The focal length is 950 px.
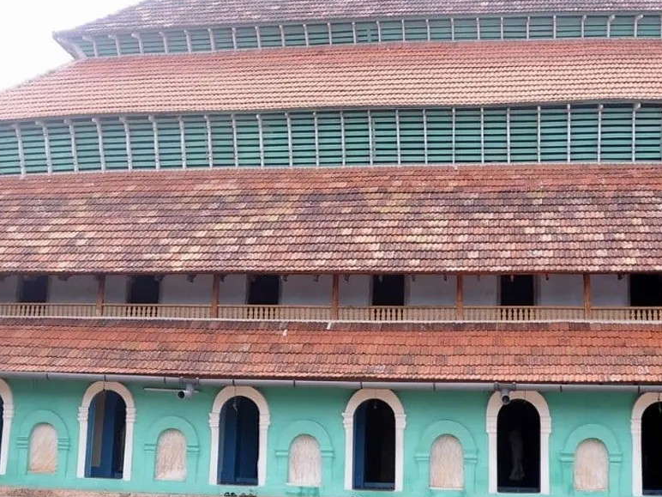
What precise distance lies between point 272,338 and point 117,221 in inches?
160

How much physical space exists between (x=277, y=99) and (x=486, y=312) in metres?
6.42

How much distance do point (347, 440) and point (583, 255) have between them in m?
4.86

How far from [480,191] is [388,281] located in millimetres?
2337

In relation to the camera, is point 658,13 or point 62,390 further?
point 658,13

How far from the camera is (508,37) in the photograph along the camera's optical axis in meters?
21.1

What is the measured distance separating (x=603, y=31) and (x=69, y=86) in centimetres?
1177

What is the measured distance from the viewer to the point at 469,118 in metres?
18.4

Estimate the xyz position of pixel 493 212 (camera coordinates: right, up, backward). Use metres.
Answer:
(2.86, 0.64, -16.75)

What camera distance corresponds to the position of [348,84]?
19.6m

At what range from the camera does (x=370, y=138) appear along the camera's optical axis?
61.5 feet

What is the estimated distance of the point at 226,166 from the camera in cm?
1946

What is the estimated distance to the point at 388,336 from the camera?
15.8 m

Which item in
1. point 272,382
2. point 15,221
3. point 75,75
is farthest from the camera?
point 75,75

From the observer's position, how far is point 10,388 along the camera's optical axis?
1677 cm

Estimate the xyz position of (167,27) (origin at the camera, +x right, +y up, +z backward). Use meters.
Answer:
(-3.79, 5.11, -22.09)

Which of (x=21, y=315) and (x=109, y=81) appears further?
(x=109, y=81)

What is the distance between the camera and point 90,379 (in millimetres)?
16216

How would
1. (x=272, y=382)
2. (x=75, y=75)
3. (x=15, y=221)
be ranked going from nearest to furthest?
(x=272, y=382), (x=15, y=221), (x=75, y=75)

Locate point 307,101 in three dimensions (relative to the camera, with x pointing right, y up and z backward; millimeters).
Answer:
(-471, 2936, -19056)

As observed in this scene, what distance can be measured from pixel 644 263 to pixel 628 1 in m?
7.78

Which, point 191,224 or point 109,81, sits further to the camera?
point 109,81

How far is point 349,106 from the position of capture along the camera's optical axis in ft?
61.1
